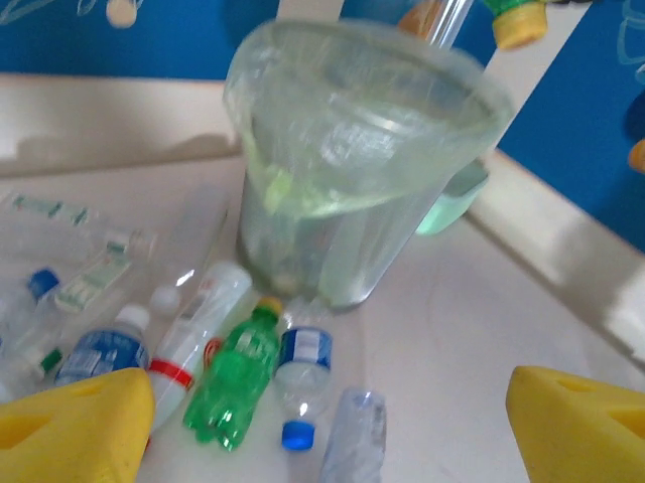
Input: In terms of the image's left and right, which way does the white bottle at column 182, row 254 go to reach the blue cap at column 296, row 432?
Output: Right.
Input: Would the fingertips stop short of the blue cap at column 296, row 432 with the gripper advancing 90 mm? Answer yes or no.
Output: Yes.
